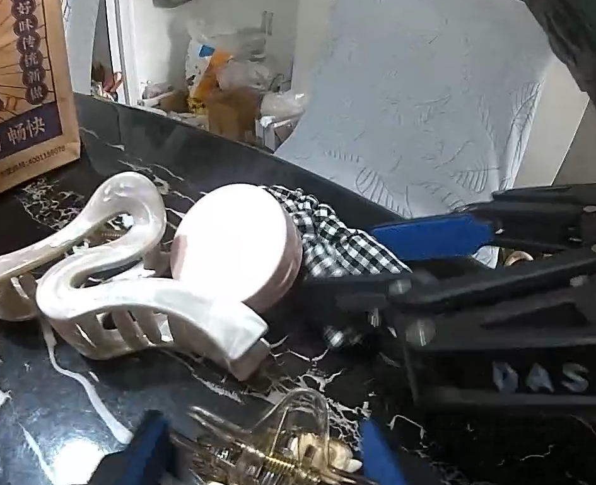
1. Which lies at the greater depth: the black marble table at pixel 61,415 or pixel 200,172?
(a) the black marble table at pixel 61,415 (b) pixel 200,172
b
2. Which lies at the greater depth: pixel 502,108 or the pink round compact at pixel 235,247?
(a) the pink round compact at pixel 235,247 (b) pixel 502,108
b
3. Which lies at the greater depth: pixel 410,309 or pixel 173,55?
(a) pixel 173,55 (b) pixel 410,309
a
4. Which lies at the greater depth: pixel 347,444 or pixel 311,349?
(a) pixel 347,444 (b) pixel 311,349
b
